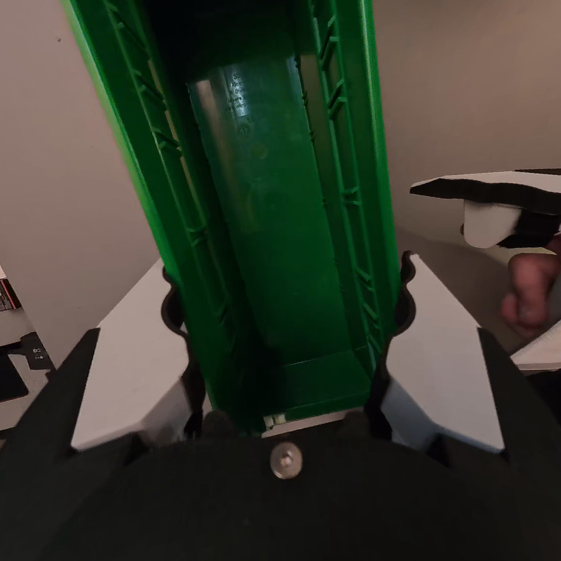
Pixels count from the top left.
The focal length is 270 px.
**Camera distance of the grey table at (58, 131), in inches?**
10.4 inches

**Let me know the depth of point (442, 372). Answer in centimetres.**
6.8 centimetres

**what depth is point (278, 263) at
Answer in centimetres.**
20.0 centimetres

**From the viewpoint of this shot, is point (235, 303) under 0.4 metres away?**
yes

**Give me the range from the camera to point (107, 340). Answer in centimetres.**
8.1 centimetres

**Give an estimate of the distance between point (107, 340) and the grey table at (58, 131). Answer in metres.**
0.297 metres

